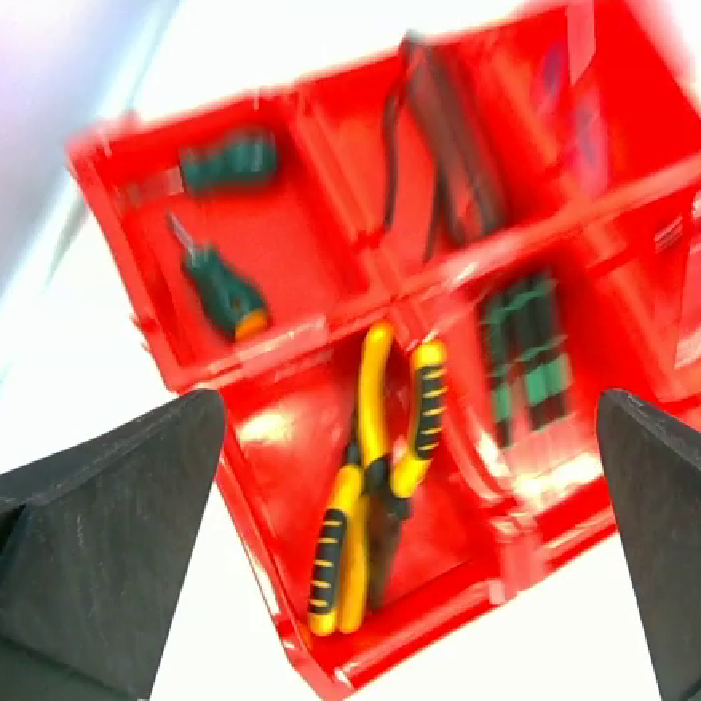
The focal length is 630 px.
Q: What's the distance between the gripper's fingertips and the red divided tray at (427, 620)?
A: About 22.1cm.
